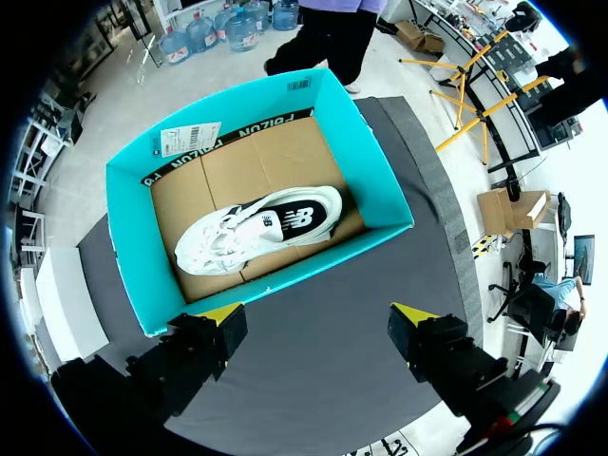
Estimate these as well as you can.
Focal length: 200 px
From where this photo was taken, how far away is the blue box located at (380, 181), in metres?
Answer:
Roughly 0.269m.
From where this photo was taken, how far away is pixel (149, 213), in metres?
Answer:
Roughly 0.290m.
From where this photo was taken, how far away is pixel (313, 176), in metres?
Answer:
Roughly 0.374m.
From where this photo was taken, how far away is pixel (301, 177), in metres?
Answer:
Roughly 0.371m.
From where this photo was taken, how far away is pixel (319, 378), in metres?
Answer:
Roughly 0.357m.
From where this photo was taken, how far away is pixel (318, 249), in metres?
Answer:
Roughly 0.364m.
